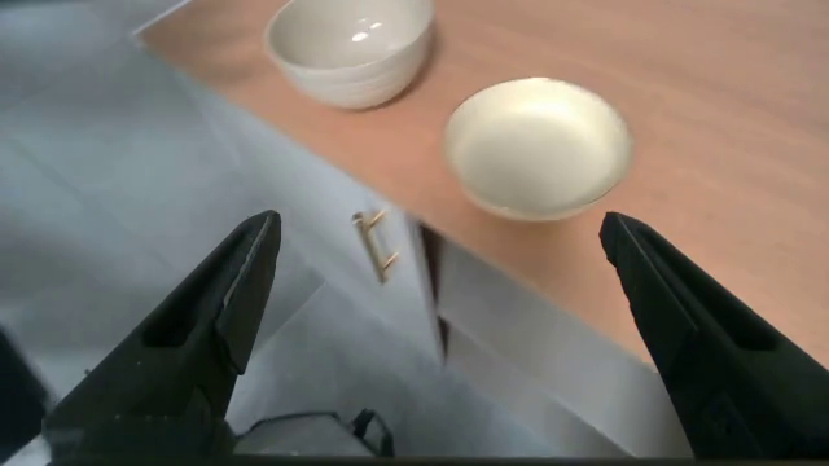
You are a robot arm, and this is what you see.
Prompt: How is the lowest drawer handle positioned relative to the camera? Give its x, y, z in inches, where the axes are x right, y down, z forward.
Response: (-1.7, 1.6, 22.1)

